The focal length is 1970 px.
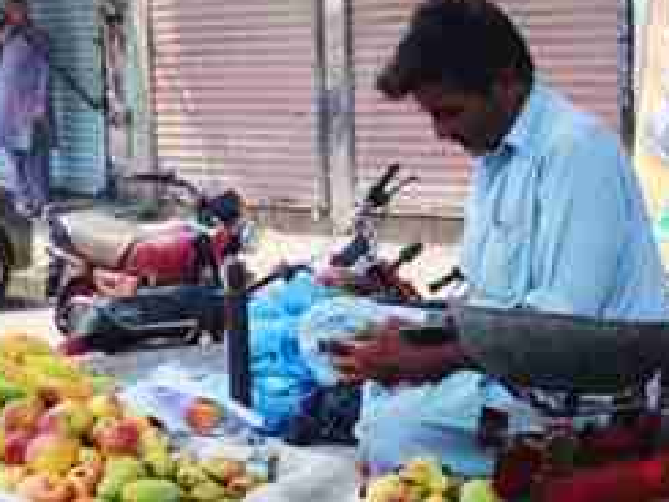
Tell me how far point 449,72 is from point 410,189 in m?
9.93

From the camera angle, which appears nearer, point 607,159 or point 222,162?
point 607,159

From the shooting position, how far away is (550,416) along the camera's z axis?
348 centimetres

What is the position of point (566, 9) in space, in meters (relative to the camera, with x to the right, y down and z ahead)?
(1.50, -1.56, 12.72)

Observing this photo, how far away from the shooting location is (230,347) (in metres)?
4.81

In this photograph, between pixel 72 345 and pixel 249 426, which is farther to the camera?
pixel 72 345

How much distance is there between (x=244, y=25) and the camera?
15604mm

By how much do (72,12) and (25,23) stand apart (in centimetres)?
130

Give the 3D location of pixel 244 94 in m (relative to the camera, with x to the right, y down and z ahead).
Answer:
(-0.72, -1.25, 15.69)

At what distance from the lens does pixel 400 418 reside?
12.2 ft

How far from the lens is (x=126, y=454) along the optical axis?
383 cm

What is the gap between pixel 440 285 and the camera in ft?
24.8

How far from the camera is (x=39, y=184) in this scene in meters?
16.6

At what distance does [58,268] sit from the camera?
1124 cm

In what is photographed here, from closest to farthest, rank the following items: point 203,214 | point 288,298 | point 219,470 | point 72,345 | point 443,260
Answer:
point 219,470 → point 288,298 → point 72,345 → point 203,214 → point 443,260

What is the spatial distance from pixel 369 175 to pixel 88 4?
4.10 metres

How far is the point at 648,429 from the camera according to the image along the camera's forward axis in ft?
11.1

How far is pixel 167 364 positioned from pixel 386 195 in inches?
137

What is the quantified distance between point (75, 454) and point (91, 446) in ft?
0.39

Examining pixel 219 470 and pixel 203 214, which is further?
pixel 203 214

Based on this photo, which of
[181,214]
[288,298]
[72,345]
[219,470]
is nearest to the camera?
[219,470]

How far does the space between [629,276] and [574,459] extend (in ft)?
2.92

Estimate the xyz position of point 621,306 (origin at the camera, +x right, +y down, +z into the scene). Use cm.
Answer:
(59, 12, 407)
